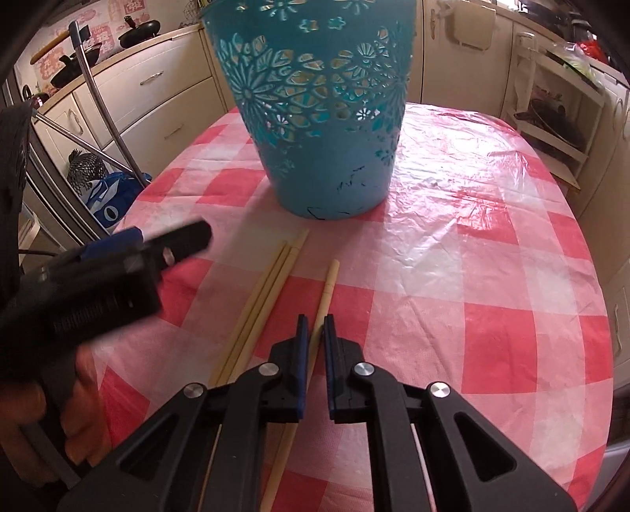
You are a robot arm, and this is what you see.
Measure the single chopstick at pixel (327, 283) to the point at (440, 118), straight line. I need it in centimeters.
29.1 centimeters
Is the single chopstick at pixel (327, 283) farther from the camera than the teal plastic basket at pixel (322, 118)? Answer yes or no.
yes
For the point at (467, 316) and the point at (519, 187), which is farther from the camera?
the point at (519, 187)
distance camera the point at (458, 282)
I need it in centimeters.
13.3 centimeters
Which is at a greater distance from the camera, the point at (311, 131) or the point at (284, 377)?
the point at (311, 131)
